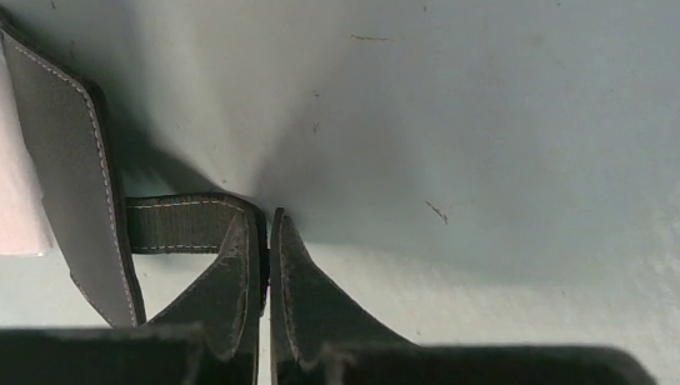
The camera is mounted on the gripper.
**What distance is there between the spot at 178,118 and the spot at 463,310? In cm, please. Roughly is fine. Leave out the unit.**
9

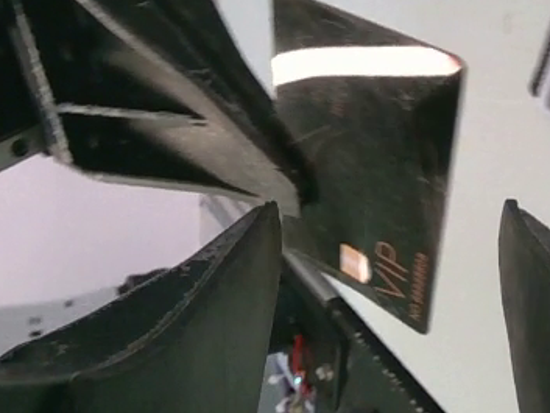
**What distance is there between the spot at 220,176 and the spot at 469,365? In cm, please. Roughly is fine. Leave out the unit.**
24

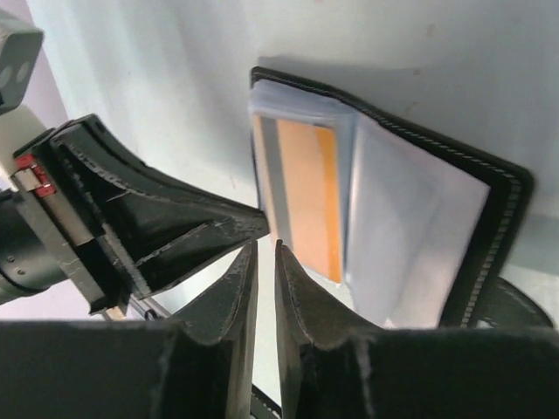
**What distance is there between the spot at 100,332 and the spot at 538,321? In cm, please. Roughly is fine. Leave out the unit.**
17

